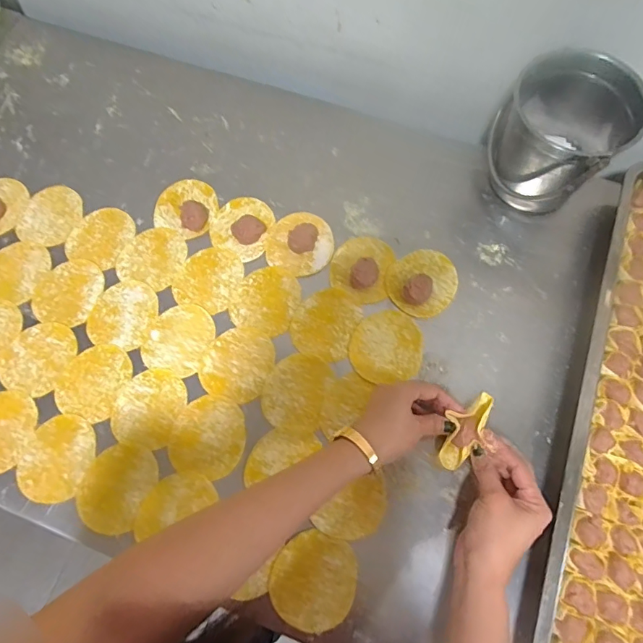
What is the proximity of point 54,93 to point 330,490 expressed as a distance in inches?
25.92

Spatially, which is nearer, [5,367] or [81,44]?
[5,367]

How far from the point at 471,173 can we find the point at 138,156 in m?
0.450

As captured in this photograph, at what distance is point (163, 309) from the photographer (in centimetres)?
53.7

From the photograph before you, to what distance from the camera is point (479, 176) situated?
59.6 cm

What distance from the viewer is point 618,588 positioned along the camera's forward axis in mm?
410

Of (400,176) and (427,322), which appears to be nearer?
(427,322)

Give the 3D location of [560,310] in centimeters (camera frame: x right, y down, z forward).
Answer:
(27.8, -1.3, 52.4)

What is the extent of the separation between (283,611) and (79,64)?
0.762 meters

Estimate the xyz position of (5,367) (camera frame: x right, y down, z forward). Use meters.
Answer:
(-0.357, 0.052, 0.517)

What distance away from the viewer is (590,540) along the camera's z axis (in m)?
0.419

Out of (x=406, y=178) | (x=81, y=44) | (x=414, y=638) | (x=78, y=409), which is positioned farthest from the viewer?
(x=81, y=44)

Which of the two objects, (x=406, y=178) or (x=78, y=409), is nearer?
(x=78, y=409)

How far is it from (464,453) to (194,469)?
277 mm

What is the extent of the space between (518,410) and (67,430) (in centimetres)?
49.0

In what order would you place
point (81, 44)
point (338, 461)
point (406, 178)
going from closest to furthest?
point (338, 461) → point (406, 178) → point (81, 44)

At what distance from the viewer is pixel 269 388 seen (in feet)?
1.652

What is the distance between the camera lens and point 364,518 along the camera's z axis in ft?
1.500

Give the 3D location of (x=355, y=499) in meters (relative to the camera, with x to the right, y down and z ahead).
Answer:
(0.035, 0.181, 0.467)

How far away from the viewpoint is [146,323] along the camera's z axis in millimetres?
531

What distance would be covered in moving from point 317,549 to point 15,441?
0.343 meters

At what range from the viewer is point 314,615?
0.435 m

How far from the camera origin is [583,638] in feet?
1.296
